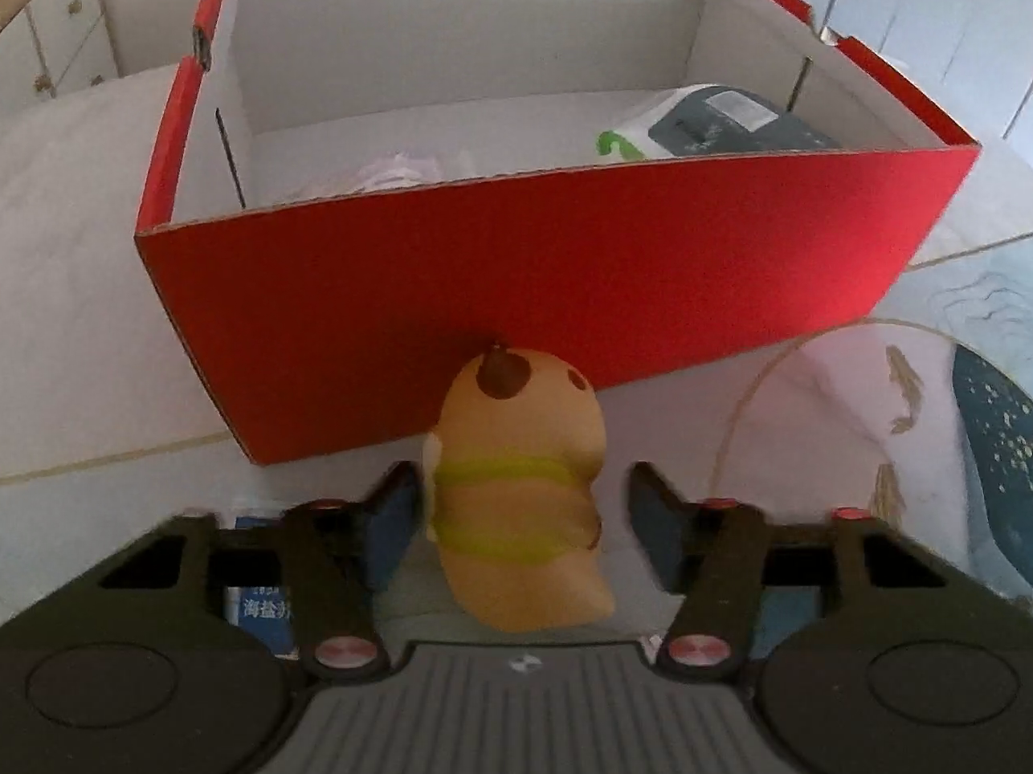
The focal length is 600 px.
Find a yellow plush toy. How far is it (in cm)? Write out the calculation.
Pixel: (513, 454)
Endpoints: (429, 493), (590, 485)
Apparent size = sqrt((590 - 429)^2 + (493 - 485)^2) = 161 px
Actual size: about 3.8 cm
Depth = focal length * actual size / apparent size = 600 * 3.8 / 161 = 14.2 cm
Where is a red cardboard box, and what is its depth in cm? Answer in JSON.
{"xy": [487, 47], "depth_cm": 30.5}
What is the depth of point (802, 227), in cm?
17.2
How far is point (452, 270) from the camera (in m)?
0.138
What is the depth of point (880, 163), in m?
0.157
